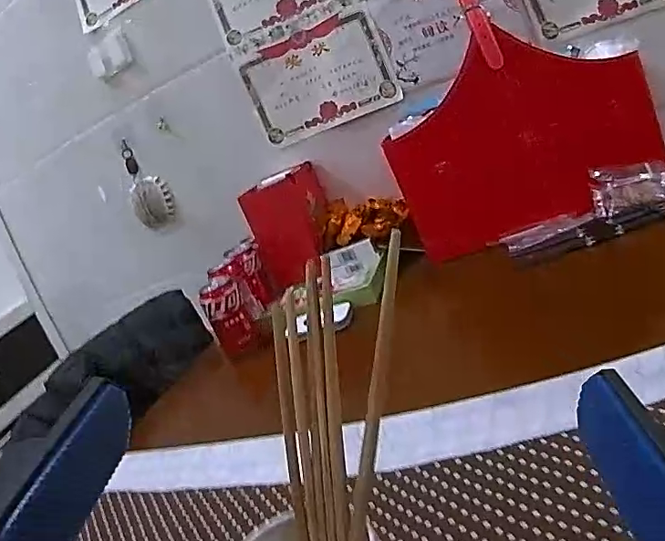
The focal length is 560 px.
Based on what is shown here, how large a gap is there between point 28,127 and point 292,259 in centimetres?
79.1

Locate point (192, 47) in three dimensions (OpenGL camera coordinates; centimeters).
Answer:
(-28.5, 43.8, -103.9)

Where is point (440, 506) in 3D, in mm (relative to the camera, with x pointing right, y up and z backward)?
(77, -175, -384)

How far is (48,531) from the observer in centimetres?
7.6

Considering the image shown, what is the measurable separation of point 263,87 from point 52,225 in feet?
2.260

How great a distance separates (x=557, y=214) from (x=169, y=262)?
843 millimetres

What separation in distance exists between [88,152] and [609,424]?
1.299 m

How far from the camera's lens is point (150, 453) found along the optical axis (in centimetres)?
63.4

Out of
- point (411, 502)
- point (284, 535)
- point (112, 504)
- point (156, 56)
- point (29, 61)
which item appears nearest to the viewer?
point (284, 535)

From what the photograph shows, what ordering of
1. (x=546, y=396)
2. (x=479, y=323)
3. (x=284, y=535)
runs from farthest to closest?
(x=479, y=323) → (x=546, y=396) → (x=284, y=535)

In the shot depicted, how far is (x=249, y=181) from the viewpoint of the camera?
1118 mm

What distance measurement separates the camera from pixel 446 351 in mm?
606

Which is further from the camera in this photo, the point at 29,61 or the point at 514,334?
the point at 29,61

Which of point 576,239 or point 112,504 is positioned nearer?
point 112,504

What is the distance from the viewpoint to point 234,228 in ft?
3.831

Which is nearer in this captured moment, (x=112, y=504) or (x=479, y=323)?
(x=112, y=504)

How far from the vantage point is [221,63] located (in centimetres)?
103.7

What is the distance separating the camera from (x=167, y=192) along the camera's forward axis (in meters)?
1.178

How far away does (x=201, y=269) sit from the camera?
122.8 centimetres

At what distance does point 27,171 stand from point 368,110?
2.914ft

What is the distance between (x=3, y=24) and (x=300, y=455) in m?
1.363

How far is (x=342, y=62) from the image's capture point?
97.9 cm

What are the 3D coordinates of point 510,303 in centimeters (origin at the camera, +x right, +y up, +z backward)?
(20.8, -4.1, -64.0)
